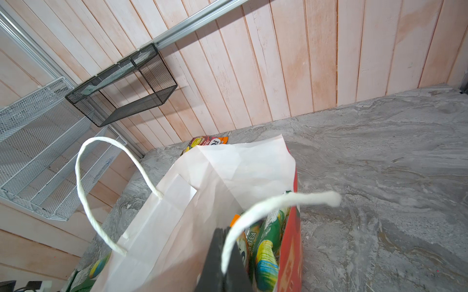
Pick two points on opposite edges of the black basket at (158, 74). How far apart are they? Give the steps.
Real size ≈ 33.5 cm
Edge pixels: (85, 115), (167, 67)
Size in the image = √((167 - 85)² + (115 - 67)²) = 95 px
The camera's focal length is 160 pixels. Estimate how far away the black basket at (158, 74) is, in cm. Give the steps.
Depth = focal length · real size / size in the image = 160 · 33.5 / 95 = 56.4 cm
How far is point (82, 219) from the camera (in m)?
0.65
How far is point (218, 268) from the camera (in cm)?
6.4
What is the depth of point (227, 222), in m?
0.29
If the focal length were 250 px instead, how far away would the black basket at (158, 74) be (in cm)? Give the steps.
Depth = focal length · real size / size in the image = 250 · 33.5 / 95 = 88.2 cm
